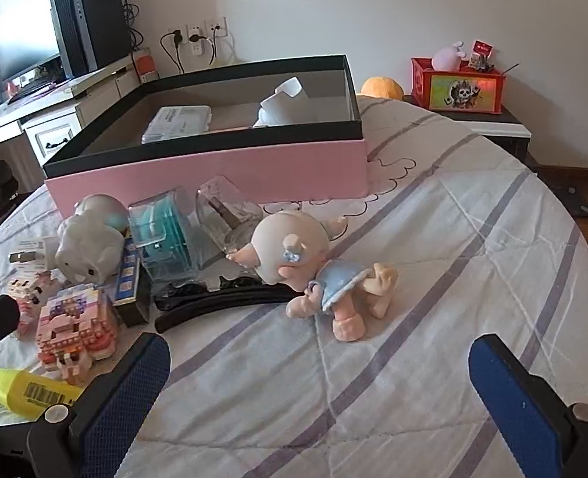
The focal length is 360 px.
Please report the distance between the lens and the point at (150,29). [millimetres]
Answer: About 1246 mm
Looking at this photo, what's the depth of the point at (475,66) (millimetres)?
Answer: About 1121 mm
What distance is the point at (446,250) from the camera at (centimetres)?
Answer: About 19.9 cm
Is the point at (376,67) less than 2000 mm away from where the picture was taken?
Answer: Yes
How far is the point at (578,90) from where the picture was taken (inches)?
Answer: About 45.3 in
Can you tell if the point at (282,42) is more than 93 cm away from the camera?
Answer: Yes
